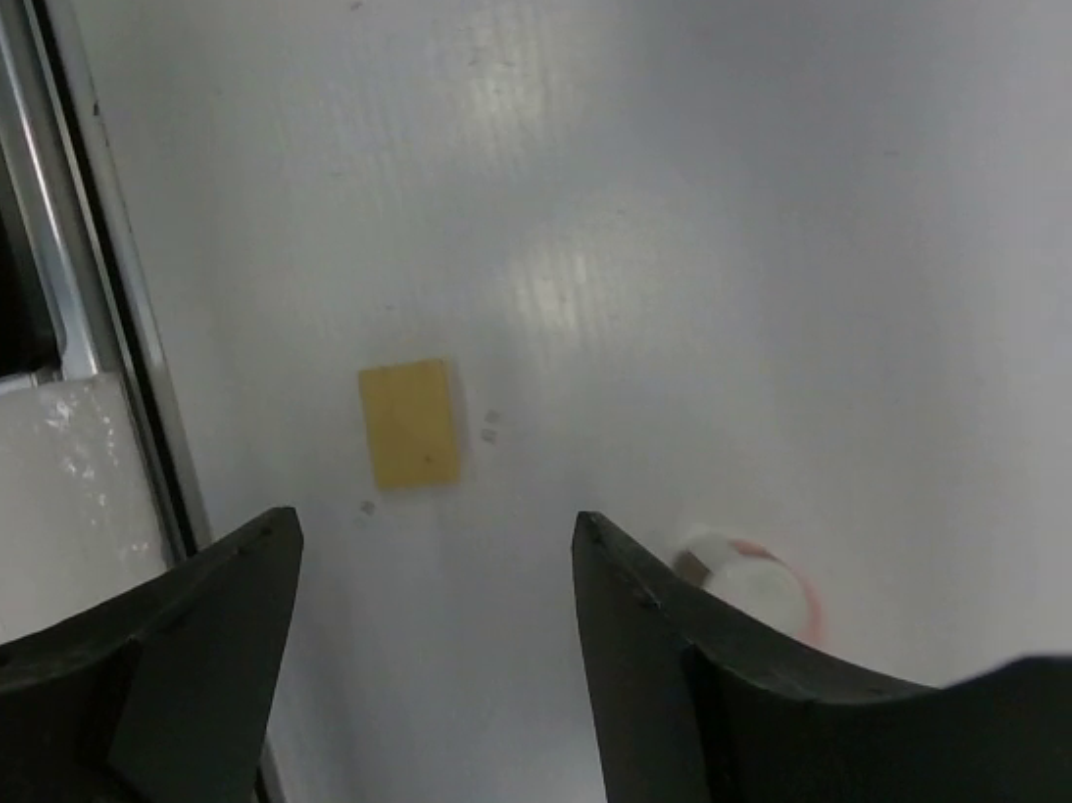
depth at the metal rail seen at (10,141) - 7.6 inches
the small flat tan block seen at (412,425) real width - 0.9 inches
